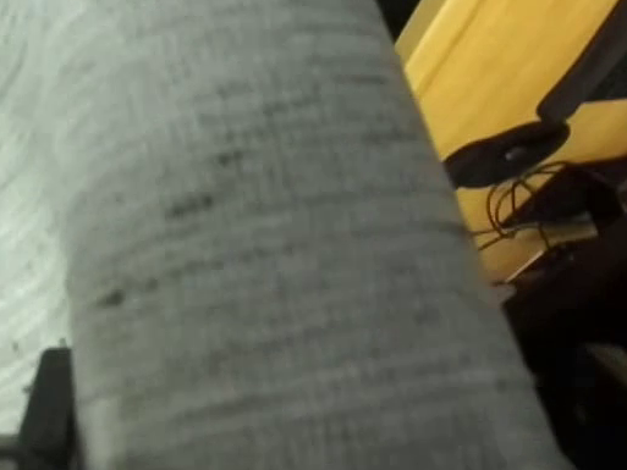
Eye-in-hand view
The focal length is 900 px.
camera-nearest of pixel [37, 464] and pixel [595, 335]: pixel [37, 464]
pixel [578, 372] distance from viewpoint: 0.168m
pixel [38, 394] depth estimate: 0.132m
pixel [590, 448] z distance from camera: 0.161m
